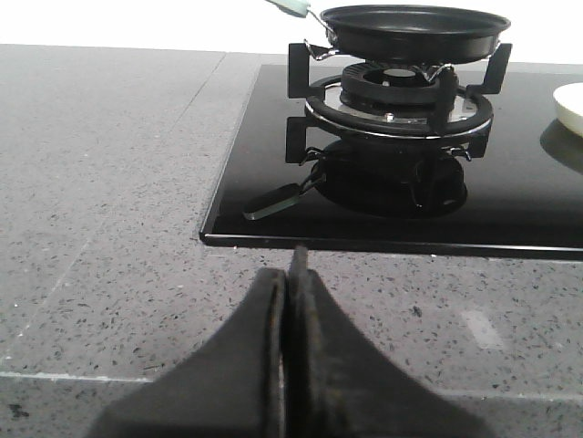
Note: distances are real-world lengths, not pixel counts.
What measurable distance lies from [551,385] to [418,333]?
0.167 feet

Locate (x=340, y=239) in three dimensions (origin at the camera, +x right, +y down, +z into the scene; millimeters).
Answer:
(27, 23, 249)

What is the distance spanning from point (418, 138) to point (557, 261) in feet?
0.526

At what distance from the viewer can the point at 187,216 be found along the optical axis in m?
0.269

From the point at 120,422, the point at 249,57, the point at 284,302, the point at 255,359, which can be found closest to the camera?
the point at 120,422

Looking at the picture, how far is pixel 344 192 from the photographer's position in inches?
11.62

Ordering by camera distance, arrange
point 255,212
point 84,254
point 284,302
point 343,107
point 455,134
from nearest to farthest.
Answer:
point 284,302
point 84,254
point 255,212
point 455,134
point 343,107

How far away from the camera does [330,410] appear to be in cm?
6.1

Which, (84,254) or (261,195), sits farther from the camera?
(261,195)

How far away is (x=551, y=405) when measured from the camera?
0.542ft

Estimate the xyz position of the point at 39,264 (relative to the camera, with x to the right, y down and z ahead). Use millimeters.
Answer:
(-127, 33, 227)

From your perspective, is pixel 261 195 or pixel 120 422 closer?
pixel 120 422

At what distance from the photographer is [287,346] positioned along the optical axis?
4.24 inches

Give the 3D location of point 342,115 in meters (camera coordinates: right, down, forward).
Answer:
(0.044, -0.073, 0.394)

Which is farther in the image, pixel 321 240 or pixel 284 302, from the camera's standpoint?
pixel 321 240

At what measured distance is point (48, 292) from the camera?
0.684 ft

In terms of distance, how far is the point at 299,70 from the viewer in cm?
41.6

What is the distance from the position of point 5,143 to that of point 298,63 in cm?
25.3

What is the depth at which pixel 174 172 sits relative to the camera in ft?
1.058

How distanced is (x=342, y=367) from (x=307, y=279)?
1.64 inches

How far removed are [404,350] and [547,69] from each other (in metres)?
0.620

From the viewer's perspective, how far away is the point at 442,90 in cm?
37.7

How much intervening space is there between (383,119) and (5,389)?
325mm
